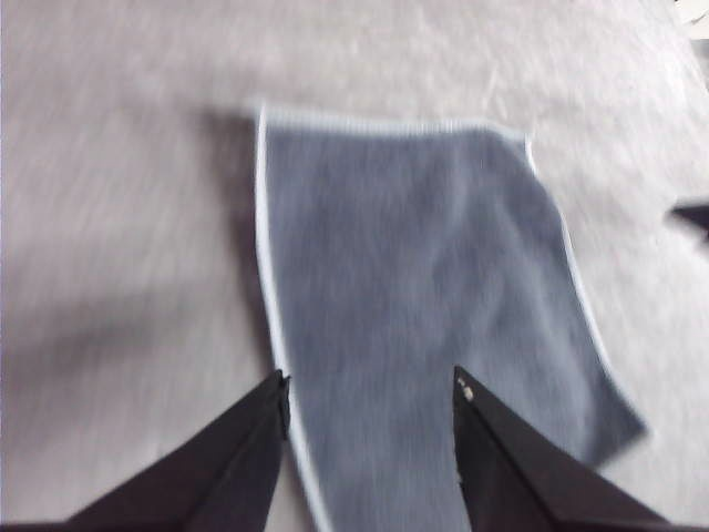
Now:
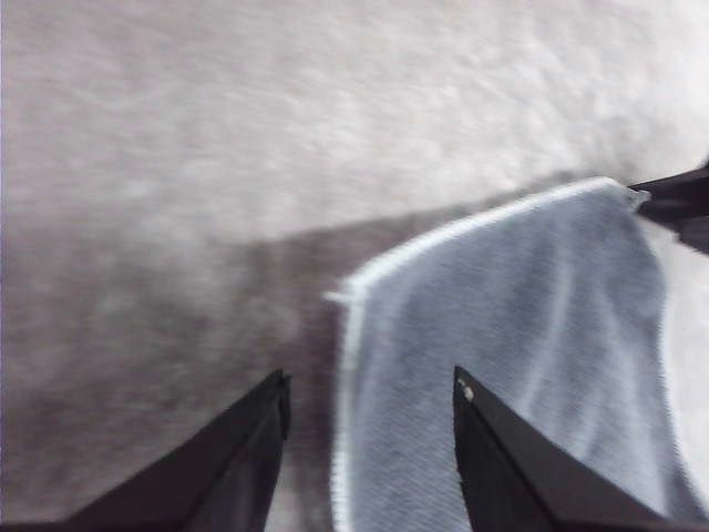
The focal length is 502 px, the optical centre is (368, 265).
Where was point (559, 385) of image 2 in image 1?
[461, 263]
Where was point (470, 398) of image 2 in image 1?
on the gripper
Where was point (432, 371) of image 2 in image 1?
[342, 221]
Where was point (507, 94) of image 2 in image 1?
[408, 61]
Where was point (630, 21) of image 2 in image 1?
[529, 29]
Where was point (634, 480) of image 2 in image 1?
[547, 361]
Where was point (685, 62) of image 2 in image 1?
[593, 66]
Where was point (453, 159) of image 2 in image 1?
[361, 93]
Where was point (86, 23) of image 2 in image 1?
out of view
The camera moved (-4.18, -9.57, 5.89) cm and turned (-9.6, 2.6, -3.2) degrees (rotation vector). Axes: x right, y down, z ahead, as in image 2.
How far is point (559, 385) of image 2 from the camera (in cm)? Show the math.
In image 1: (461, 263)
Lens distortion: small
With the camera's turn undone = (461, 263) rotated by (9.6, -2.6, 3.2) degrees = (441, 183)
Disparity in y = 183 − 385 = -202 px
Pixels from centre = 183 − 265 = -82 px
Depth = (focal length × move down − pixels from centre × move ahead) ÷ disparity = (502 × (-9.57) − (-82) × 5.89) ÷ (-202) = (-4804.14 − (-482.98)) ÷ (-202) = -4321.16 ÷ (-202) = 21.4 cm
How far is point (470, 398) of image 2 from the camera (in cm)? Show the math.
In image 1: it moves with the camera, so can't triangulate
Estimated depth ≈ 10.8 cm
